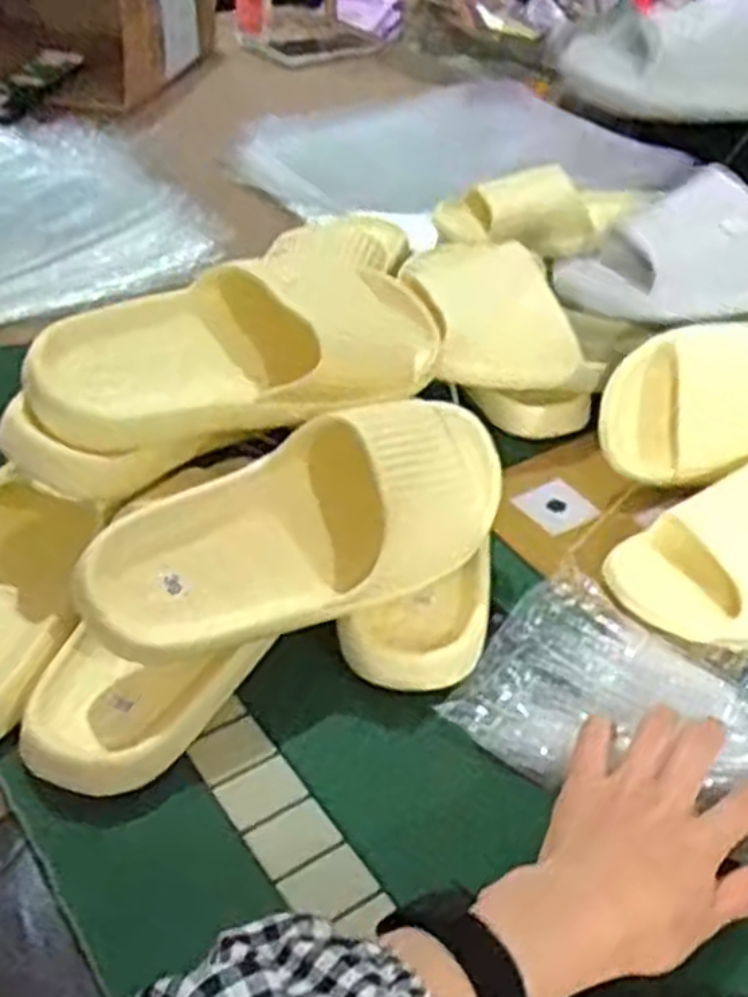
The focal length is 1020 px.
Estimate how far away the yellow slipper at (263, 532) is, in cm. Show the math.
Edge pixels: (76, 598), (499, 463)
True size across the line of sight ≈ 23.6 cm
Size in the image = √((499 - 76)² + (598 - 463)²) = 444 px
Depth = focal length × true size / size in the image = 1020 × 23.6 / 444 = 54.2 cm
